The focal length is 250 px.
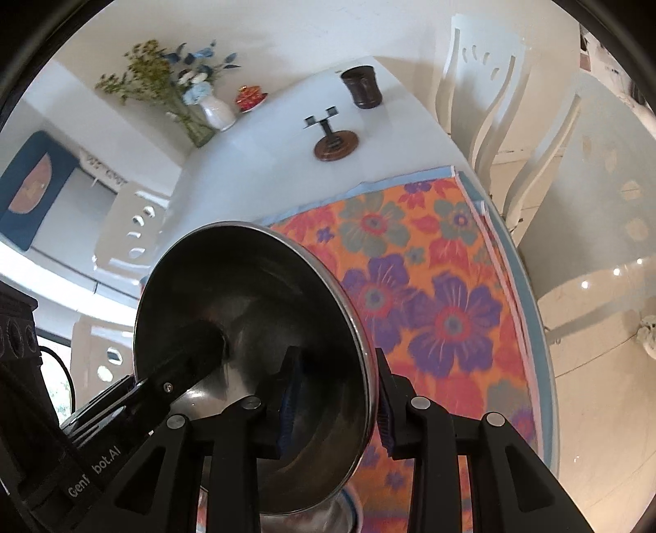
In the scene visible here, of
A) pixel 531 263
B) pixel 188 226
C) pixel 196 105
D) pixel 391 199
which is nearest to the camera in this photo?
pixel 391 199

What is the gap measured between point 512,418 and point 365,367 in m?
0.242

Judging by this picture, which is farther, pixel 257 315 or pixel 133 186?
pixel 133 186

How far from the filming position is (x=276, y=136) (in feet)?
1.796

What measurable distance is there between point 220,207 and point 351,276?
0.381 metres

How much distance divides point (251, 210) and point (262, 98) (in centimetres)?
54.6

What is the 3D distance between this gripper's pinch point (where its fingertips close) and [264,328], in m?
0.040

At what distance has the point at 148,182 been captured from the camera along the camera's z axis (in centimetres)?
70.1

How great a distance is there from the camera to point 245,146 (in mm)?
593

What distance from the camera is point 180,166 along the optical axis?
74.6cm

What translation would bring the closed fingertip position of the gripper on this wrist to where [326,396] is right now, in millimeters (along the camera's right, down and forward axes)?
(-3, 13, -17)

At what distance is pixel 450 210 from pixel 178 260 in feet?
1.030

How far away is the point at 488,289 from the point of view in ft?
0.806

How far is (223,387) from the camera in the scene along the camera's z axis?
13.2cm

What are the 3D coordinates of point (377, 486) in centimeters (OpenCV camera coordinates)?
(5.3, 21.9, 21.8)

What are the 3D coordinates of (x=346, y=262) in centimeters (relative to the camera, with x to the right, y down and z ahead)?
(2.2, -3.7, 33.0)

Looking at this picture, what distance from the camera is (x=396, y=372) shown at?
10.26 inches

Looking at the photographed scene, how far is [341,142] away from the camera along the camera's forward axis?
1.374ft

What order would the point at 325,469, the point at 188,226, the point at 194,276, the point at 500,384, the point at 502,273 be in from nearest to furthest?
the point at 325,469 → the point at 194,276 → the point at 500,384 → the point at 502,273 → the point at 188,226

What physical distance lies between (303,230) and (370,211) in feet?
0.346

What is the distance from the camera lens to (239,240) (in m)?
0.102

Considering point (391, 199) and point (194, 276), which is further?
point (391, 199)

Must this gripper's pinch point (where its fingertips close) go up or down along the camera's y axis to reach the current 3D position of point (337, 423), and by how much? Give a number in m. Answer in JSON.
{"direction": "down", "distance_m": 0.024}

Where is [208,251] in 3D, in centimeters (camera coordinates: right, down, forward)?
(-5.6, -1.8, 10.7)

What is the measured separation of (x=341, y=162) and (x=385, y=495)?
510mm

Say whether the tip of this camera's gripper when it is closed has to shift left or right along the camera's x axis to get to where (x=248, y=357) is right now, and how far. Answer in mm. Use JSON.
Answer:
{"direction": "left", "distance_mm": 47}

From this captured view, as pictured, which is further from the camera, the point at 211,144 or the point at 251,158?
the point at 211,144
